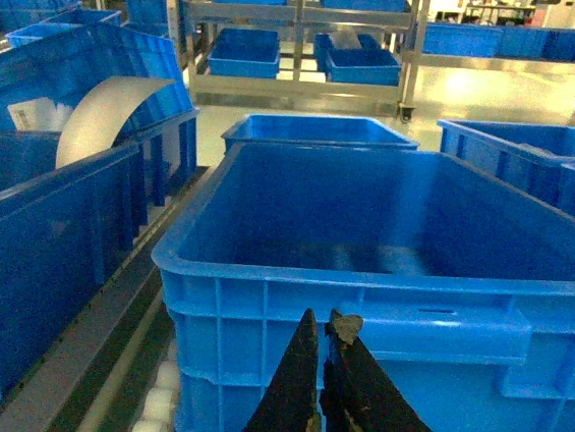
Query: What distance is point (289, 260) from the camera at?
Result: 617 millimetres.
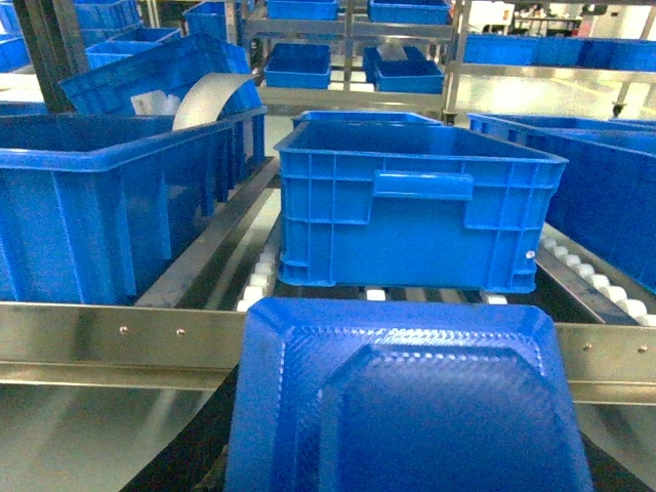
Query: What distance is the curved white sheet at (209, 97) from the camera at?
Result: 760 millimetres.
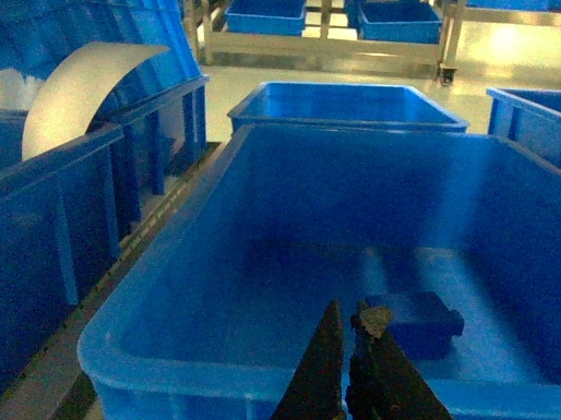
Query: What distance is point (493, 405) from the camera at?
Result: 141 millimetres.
